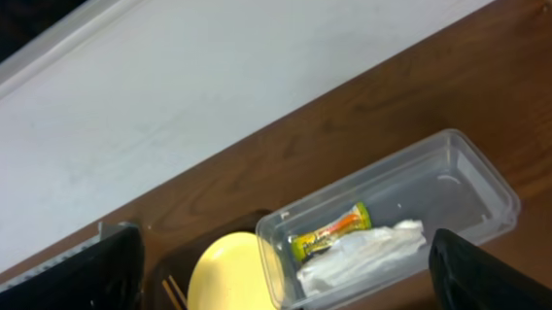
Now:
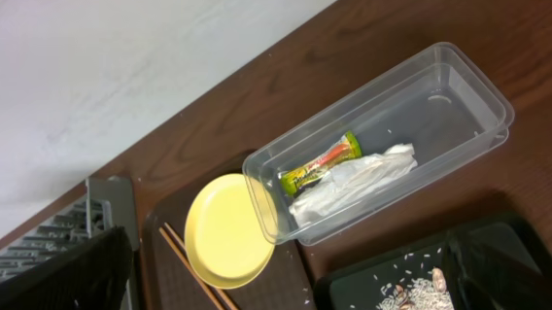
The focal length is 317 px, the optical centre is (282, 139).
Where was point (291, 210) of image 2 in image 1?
[298, 276]
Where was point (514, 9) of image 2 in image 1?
[518, 102]
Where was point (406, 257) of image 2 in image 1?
out of view
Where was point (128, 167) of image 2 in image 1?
[140, 214]
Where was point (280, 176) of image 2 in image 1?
[290, 240]
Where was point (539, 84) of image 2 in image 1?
[544, 174]
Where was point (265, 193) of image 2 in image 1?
[275, 256]
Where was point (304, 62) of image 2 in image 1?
[321, 131]
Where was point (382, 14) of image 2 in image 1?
[396, 94]
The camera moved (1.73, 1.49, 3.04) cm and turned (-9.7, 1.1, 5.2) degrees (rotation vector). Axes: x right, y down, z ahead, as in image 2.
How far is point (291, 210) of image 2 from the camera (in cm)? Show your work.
Same point in image 1: (298, 276)
Lens distortion: small
Without the rotation = (298, 276) rotated by (9.7, -1.1, -5.2) degrees = (300, 214)
Parallax in x = 300 − 291 = 9 px, too small to triangulate
Estimated depth ≈ 47.4 cm
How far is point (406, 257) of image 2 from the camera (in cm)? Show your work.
Same point in image 1: out of view, so can't triangulate
Estimated depth ≈ 40.9 cm
